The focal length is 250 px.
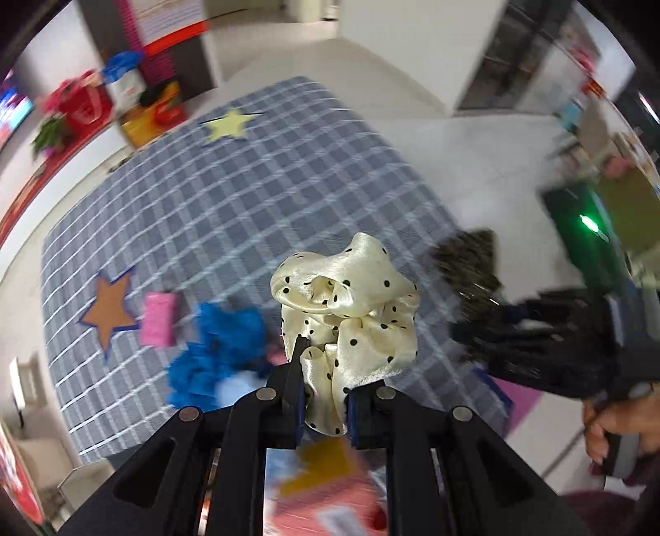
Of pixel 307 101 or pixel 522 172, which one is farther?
pixel 522 172

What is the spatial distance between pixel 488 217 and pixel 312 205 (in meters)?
1.10

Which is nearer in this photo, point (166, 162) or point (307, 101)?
point (166, 162)

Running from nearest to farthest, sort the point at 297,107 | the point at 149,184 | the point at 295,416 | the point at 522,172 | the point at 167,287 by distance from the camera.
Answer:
the point at 295,416, the point at 167,287, the point at 149,184, the point at 297,107, the point at 522,172

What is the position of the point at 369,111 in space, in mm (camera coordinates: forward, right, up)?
(1202, 264, 971)

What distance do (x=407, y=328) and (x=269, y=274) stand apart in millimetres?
254

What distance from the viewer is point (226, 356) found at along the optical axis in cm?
25.2

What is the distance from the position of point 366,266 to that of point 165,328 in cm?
29.5

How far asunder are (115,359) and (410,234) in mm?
476

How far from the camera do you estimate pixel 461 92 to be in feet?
3.39

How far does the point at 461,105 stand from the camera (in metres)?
1.15

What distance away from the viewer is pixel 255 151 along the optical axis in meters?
0.38

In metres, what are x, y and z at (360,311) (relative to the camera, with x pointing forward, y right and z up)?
(0.085, 0.012, -0.010)

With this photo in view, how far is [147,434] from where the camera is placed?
24.3cm

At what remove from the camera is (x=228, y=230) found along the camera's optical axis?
334 mm

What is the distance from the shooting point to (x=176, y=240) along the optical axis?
326 mm

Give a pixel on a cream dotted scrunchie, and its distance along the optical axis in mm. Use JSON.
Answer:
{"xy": [350, 313], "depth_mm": 86}

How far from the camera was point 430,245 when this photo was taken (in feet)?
1.11
